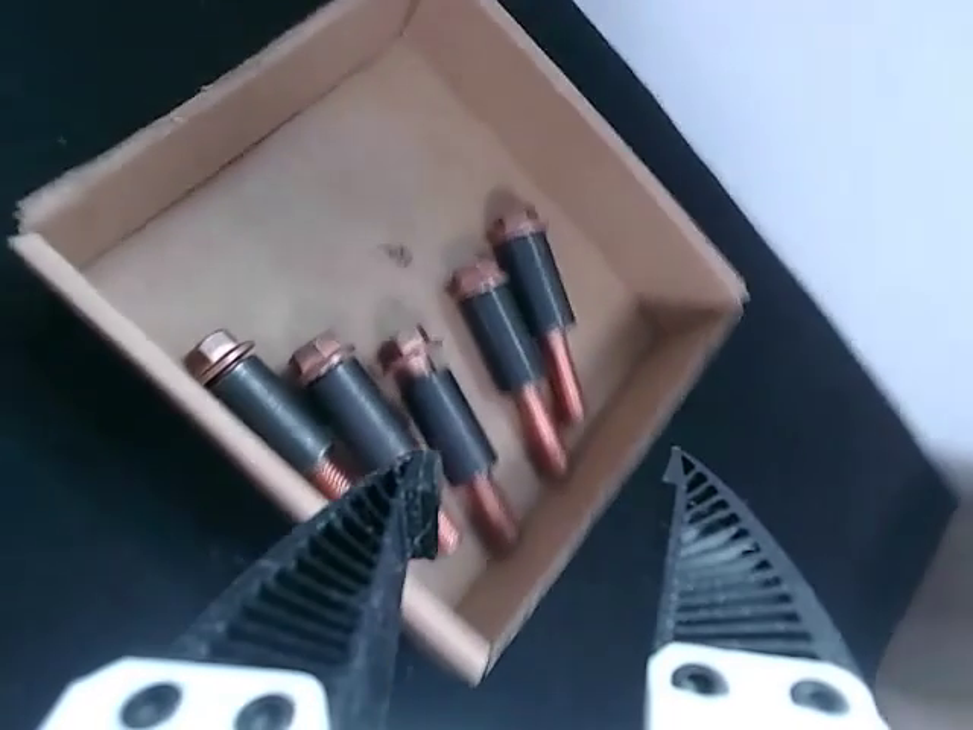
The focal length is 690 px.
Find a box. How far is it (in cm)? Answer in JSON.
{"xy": [367, 137], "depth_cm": 25.4}
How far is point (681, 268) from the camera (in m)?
0.262
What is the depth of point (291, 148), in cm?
24.1
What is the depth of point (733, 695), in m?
0.076
